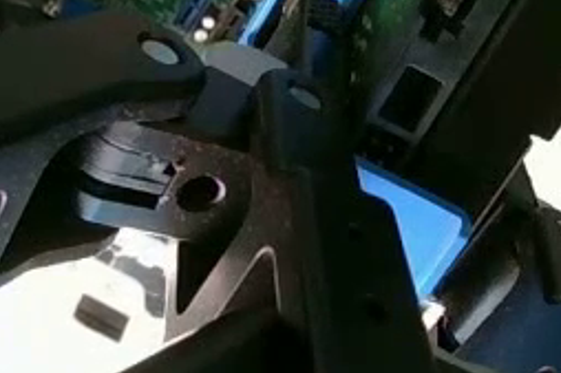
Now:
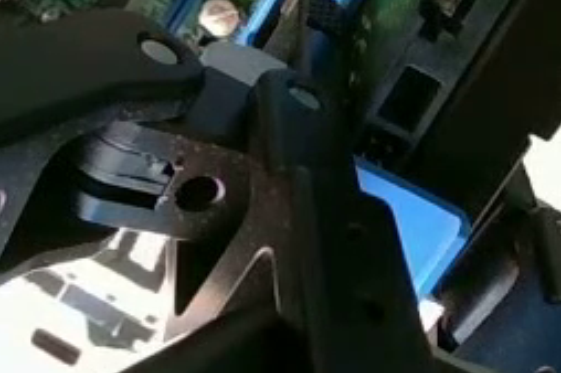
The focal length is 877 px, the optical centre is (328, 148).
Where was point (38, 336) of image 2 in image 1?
[84, 305]
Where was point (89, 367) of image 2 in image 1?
[134, 342]
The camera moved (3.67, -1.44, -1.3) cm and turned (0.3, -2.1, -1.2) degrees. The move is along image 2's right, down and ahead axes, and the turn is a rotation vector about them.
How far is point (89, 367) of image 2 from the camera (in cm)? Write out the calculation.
Same point in image 1: (134, 342)
Lens distortion: small
Without the rotation = (134, 342) rotated by (-0.3, 2.1, 1.2) degrees = (163, 342)
Parallax in x = 163 - 89 = 74 px
Pixels from centre = 163 - 328 = -165 px
Depth = (focal length * move right - pixels from centre * move ahead) / parallax = (877 * 3.67 - (-165) * (-1.3)) / 74 = (3218.59 - 214.5) / 74 = 3004.09 / 74 = 40.6 cm
